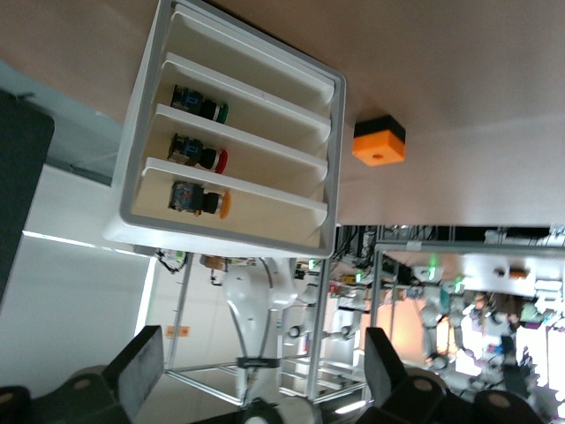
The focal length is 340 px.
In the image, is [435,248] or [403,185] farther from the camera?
[435,248]

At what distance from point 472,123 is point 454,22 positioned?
10.23 inches

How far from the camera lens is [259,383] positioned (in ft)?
2.71

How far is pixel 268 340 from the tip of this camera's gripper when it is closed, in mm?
728

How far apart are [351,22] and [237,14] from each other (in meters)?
0.15

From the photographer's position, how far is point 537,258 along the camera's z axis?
1.78m

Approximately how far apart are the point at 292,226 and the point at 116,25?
390 mm

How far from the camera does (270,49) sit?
0.48 meters

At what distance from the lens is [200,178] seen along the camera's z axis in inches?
15.55

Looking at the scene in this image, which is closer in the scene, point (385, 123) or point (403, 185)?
point (385, 123)

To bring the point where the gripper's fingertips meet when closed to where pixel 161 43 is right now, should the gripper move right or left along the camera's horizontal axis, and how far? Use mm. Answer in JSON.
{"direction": "left", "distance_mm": 131}

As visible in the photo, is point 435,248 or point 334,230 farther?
point 435,248

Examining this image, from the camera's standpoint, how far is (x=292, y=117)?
1.664ft

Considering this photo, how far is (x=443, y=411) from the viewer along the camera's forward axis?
97 millimetres

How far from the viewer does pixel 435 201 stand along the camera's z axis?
1089 mm

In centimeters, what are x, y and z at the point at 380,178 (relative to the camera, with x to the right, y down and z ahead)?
(26.7, -10.4, 96.3)

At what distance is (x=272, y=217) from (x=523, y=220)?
106.8cm

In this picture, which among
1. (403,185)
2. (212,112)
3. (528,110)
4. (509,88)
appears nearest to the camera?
(212,112)

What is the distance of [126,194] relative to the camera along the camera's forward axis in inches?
13.59

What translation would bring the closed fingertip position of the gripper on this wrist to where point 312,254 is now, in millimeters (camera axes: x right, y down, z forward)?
(47, -9, 304)

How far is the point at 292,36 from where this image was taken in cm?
47.2

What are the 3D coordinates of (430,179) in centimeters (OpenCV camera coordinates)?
(38.8, -9.6, 91.3)

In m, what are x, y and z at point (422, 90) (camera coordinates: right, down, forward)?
(0.222, -0.203, 0.551)

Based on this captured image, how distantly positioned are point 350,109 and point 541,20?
295 millimetres

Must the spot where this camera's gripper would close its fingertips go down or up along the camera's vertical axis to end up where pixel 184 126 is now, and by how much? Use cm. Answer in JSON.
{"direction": "up", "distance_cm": 17.5}

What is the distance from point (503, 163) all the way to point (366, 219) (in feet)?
2.29

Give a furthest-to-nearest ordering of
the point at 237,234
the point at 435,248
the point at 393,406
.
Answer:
the point at 435,248 > the point at 237,234 > the point at 393,406
